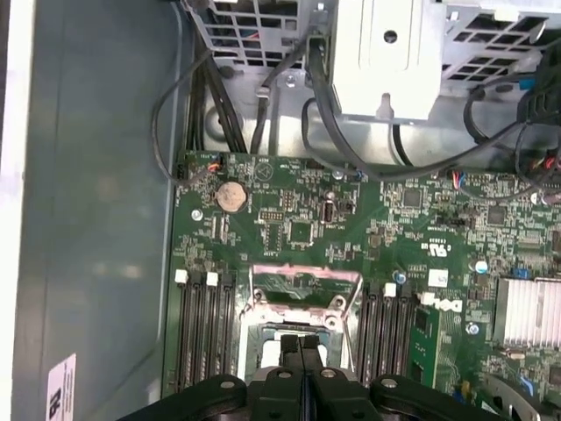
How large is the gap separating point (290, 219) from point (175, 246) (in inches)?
3.21

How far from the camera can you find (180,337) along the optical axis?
9.42 inches

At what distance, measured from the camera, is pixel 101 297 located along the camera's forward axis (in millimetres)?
158

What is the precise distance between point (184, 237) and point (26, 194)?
14.8 centimetres

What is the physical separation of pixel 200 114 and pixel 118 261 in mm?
128

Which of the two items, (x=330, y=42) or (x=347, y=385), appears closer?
(x=347, y=385)

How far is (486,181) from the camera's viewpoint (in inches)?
9.25

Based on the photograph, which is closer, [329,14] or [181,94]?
[329,14]

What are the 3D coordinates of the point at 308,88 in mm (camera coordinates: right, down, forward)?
(22, -91, 249)

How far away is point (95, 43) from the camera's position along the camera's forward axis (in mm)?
136

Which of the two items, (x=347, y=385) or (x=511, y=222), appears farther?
(x=511, y=222)

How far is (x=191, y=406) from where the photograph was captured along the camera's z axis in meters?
0.094

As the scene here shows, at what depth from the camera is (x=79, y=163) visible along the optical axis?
0.131 m

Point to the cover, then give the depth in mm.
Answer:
(302, 269), 239 mm

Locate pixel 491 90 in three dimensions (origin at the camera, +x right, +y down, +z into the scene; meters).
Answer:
(0.154, -0.090, 0.249)

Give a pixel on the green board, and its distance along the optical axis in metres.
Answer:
(351, 229), 0.238 metres

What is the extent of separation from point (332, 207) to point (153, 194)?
11.2cm

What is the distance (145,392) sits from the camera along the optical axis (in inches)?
8.64

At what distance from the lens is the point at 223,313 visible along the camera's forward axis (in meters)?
0.239
